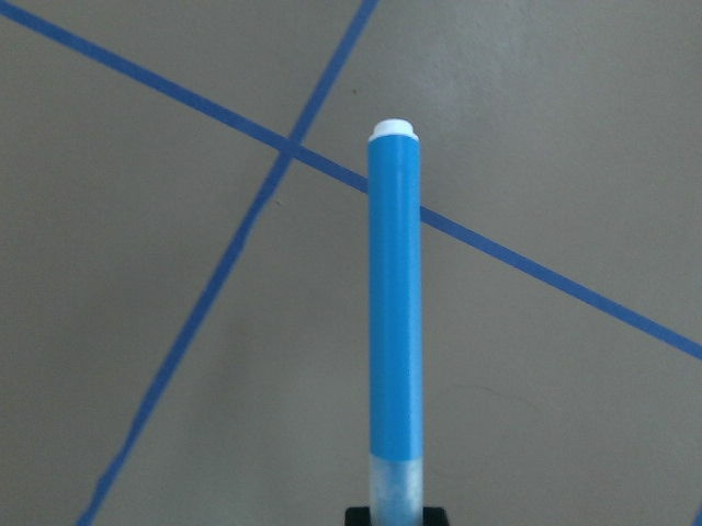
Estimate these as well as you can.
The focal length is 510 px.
Need depth of the spot at x=614, y=306 from the camera.
A: 0.376 m B: 0.233 m C: 0.144 m
A
depth from camera for the spot at x=684, y=169
A: 0.233 m B: 0.142 m C: 0.382 m
C
What is the true 3D distance from the spot at x=449, y=459 to the spot at x=539, y=427?
A: 0.104 m B: 0.071 m
B
